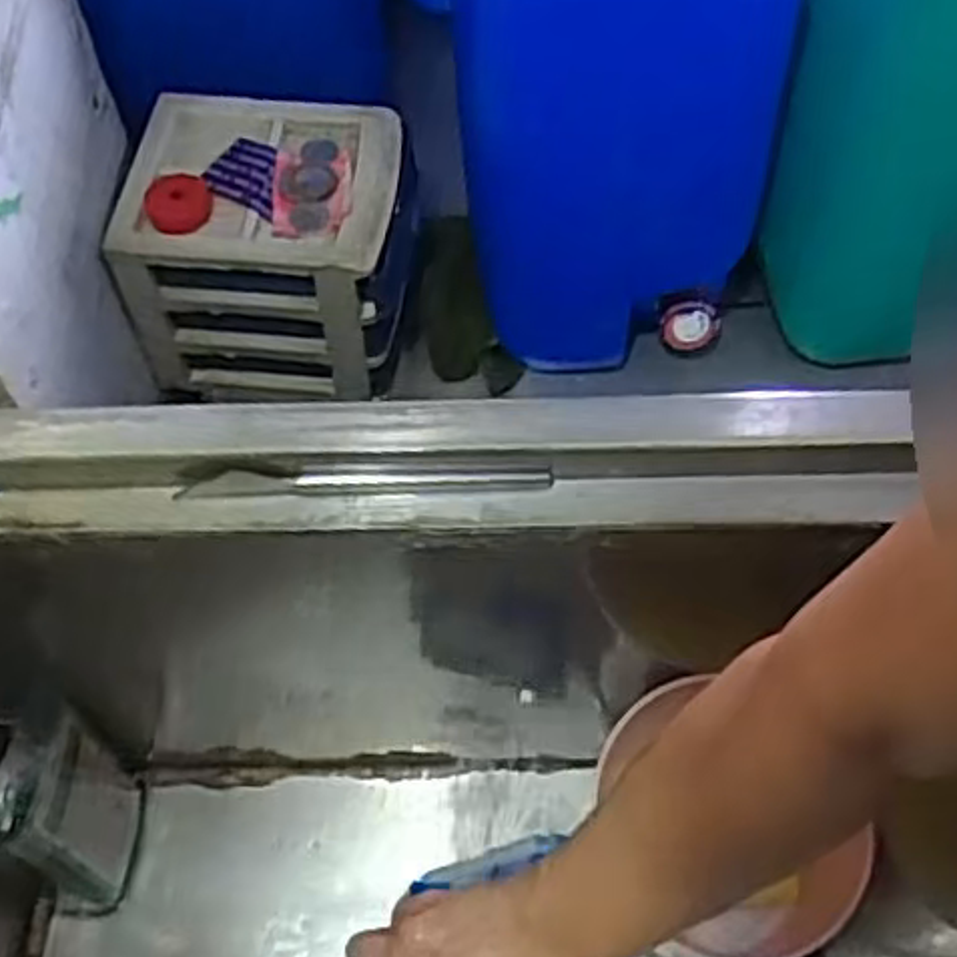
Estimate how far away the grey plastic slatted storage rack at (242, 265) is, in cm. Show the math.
Opposite edges: (102, 246), (415, 246)
True span: about 21.0 cm
Apparent span = 415 - 102 = 313 px
Focal length: about 1150 px
Depth = focal length * true span / apparent span = 1150 * 21.0 / 313 = 77.2 cm
